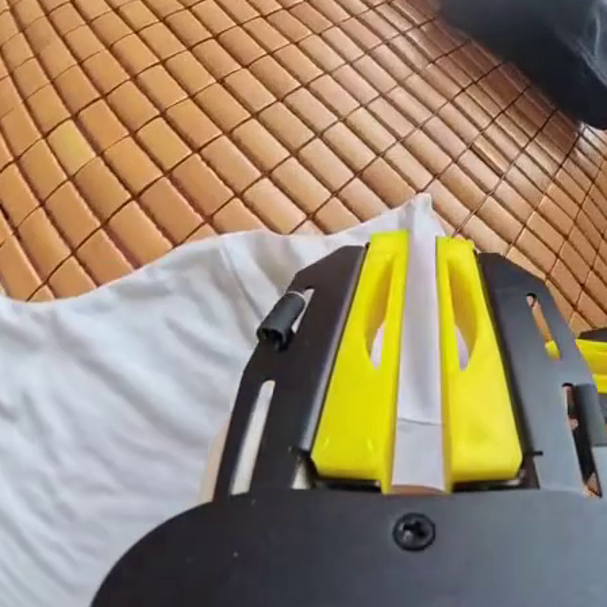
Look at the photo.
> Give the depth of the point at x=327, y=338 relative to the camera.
3.5 inches
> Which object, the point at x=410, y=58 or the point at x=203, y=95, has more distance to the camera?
the point at x=410, y=58
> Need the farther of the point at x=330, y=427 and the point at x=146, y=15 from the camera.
the point at x=146, y=15
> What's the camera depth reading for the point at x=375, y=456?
2.6 inches
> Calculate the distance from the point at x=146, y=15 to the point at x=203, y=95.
4.3 inches
